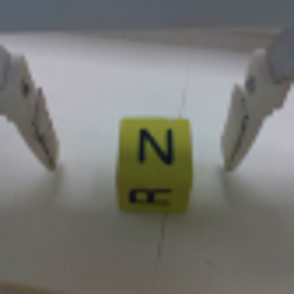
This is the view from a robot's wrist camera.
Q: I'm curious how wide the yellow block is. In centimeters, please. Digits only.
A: 3.1
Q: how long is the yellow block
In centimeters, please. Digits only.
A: 4.4
